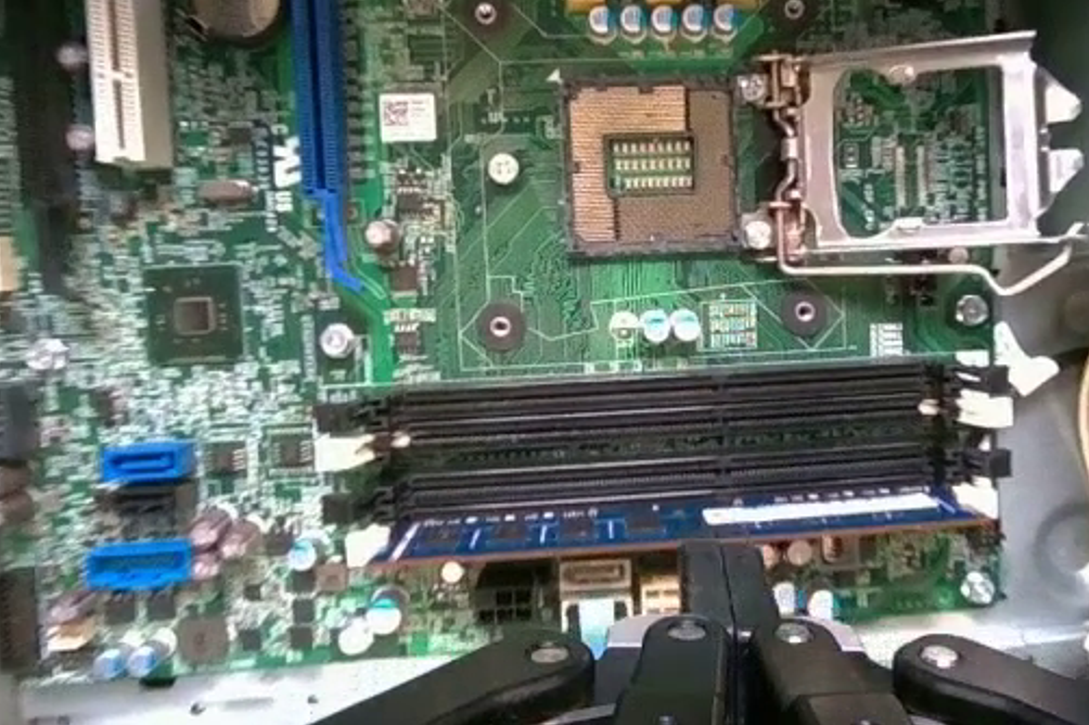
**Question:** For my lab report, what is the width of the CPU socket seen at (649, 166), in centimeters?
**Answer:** Close to 4 cm.

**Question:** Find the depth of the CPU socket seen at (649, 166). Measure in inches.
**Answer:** It's 8 in away.

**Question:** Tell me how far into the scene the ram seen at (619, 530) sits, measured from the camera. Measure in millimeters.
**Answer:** Estimated at 195 mm.

